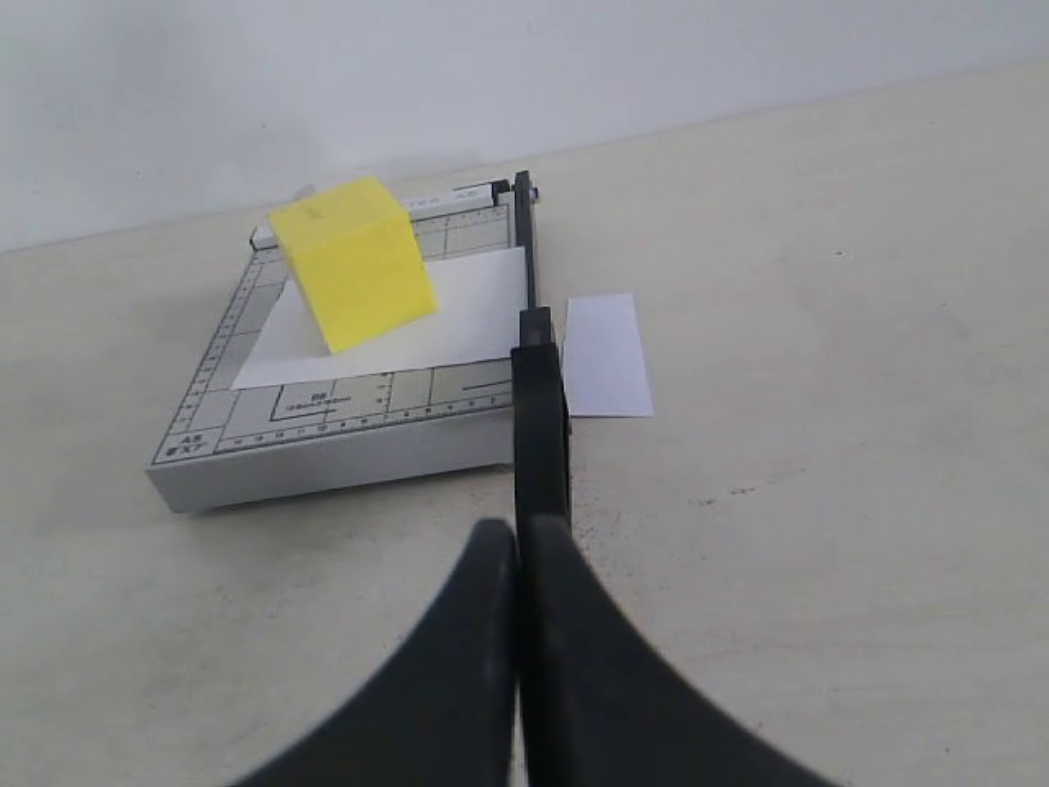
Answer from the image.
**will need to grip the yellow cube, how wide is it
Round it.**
roughly 6 cm

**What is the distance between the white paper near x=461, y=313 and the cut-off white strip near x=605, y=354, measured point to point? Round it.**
roughly 8 cm

